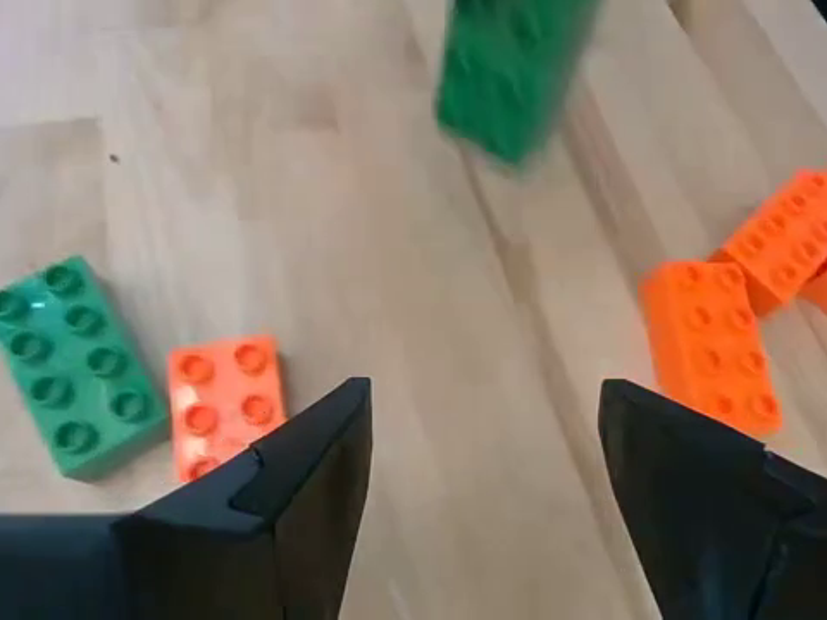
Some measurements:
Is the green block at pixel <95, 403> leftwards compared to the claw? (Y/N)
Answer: Y.
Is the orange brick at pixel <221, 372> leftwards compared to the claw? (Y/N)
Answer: Y.
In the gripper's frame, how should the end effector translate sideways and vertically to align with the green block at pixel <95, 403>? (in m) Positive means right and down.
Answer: [-0.109, 0.024]
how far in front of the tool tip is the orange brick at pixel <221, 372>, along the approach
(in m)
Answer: 0.056
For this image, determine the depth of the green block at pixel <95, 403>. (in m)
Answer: 0.161
